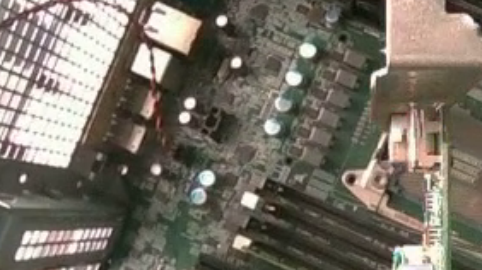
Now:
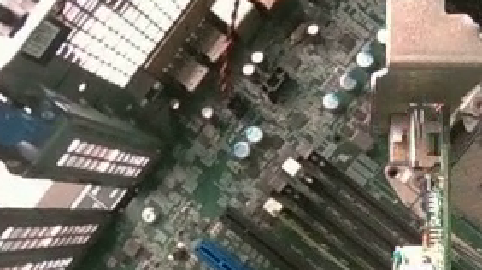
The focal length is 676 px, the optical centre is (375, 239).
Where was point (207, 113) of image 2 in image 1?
[157, 170]
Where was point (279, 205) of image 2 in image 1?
[247, 240]
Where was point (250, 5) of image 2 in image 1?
[168, 56]
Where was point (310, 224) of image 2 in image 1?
[283, 250]
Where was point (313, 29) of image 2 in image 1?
[237, 62]
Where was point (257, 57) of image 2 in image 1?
[189, 103]
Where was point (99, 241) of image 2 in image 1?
out of view
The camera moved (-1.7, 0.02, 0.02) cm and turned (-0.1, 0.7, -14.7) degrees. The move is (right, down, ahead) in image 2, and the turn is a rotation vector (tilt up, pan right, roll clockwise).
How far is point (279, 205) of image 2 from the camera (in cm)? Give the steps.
In image 1: (247, 240)
Lens distortion: small
Corrected for the turn = (247, 240) rotated by (0.1, -0.7, 14.7) degrees = (243, 205)
Disparity in x = 243 - 279 = -36 px
Pixels from centre = 243 - 375 = -132 px
Depth = (focal length * move right - pixels from centre * move ahead) / disparity = (676 * (-1.7) - (-132) * 0.02) / (-36) = (-1149.2 - (-2.64)) / (-36) = -1146.56 / (-36) = 31.8 cm
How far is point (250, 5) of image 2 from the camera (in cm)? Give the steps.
In image 1: (168, 56)
Lens distortion: small
Corrected for the turn = (168, 56) rotated by (0.1, -0.7, 14.7) degrees = (213, 6)
Disparity in x = 213 - 250 = -37 px
Pixels from centre = 213 - 375 = -162 px
Depth = (focal length * move right - pixels from centre * move ahead) / disparity = (676 * (-1.7) - (-162) * 0.02) / (-37) = (-1149.2 - (-3.24)) / (-37) = -1145.96 / (-37) = 31.0 cm
